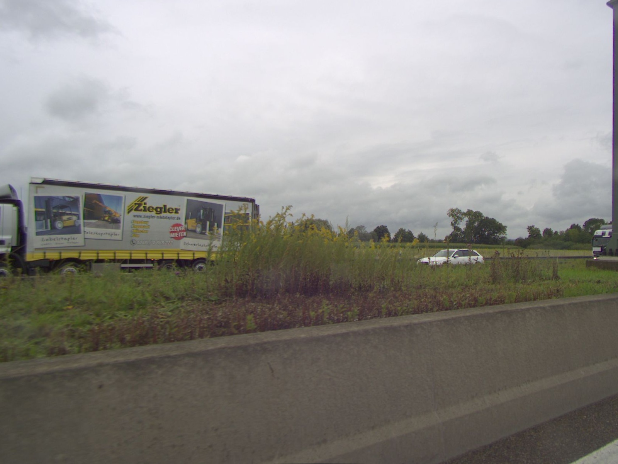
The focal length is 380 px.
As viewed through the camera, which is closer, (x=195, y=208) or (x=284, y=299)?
(x=284, y=299)

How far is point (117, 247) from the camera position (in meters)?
16.0

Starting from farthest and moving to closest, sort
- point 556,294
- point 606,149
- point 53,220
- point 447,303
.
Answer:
point 53,220, point 606,149, point 556,294, point 447,303

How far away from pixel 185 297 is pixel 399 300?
6.38ft

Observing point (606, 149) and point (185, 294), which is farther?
point (606, 149)

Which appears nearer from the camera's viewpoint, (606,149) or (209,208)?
(606,149)

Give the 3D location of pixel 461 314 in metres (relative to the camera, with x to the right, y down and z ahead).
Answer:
(1.17, 0.61, 2.87)

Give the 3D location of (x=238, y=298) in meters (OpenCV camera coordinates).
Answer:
(-0.64, 0.59, 3.50)

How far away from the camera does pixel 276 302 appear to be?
3476mm

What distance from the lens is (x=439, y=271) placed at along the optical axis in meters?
6.06

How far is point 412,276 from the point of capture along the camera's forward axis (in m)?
4.85

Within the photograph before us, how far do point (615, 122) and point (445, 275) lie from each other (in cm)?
691

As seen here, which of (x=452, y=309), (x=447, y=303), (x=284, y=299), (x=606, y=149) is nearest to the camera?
(x=452, y=309)

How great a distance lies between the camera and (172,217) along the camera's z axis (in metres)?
17.2

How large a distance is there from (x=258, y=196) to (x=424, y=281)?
1470 centimetres

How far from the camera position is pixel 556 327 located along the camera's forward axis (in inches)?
135

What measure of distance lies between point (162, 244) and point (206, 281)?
13.4 m

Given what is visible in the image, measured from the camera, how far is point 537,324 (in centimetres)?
334

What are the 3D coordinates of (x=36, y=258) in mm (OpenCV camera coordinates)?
(-10631, 992, 15245)

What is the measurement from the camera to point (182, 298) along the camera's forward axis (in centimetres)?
354

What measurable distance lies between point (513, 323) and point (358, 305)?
54.5 inches

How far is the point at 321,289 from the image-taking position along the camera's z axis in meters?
4.14

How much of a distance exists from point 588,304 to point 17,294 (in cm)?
548
